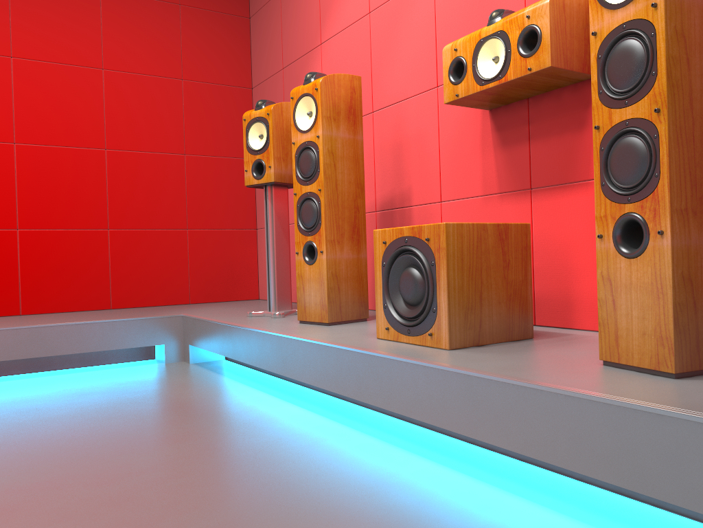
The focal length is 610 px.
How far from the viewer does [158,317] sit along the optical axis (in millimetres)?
3176

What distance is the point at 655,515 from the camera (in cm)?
118

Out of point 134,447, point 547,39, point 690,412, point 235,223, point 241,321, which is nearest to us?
point 690,412

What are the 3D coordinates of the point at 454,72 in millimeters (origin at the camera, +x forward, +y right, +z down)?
(2231, 379, -701)

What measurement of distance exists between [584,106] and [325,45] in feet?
6.05

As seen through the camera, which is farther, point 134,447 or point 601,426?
point 134,447

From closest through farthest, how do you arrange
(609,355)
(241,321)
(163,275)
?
1. (609,355)
2. (241,321)
3. (163,275)

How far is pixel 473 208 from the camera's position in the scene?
2480mm

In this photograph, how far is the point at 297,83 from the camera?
3.75 meters

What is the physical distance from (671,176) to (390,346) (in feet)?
2.95

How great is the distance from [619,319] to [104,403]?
1.84m

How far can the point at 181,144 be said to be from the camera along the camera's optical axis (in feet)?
13.3

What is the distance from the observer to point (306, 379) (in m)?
2.06

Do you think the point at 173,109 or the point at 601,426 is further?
the point at 173,109

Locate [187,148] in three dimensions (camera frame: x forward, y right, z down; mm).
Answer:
(4080, -1102, -775)

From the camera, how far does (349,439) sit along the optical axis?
1.74m

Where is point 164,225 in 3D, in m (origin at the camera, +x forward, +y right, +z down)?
(3.99, -1.23, -0.25)

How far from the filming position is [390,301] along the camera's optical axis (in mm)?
1944

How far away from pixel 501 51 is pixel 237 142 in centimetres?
259

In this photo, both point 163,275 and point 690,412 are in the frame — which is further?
point 163,275

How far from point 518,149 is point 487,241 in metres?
0.64

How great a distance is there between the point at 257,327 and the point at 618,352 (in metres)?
1.46

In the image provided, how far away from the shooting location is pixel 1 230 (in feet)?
11.5
